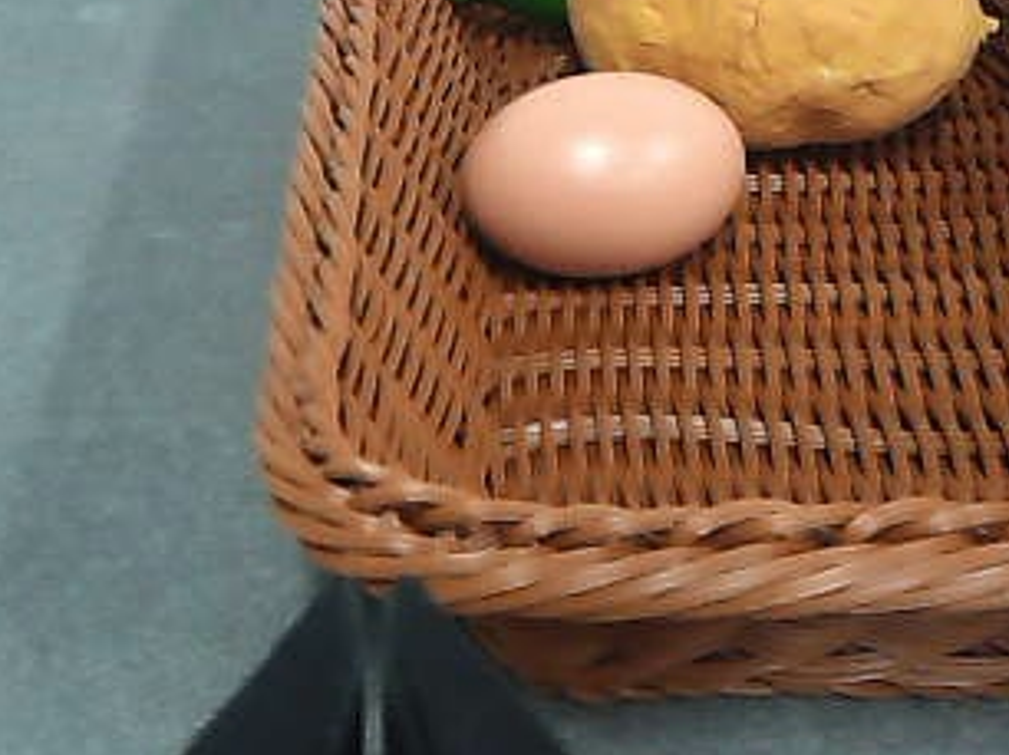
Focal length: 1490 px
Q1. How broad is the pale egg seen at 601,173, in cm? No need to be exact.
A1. Approx. 6 centimetres

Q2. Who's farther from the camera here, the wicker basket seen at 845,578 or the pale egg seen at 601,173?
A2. The pale egg

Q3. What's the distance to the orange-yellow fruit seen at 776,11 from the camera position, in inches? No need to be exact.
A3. Approx. 13 inches

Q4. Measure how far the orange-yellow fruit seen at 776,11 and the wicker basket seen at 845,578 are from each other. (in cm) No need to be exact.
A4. Approx. 17 centimetres

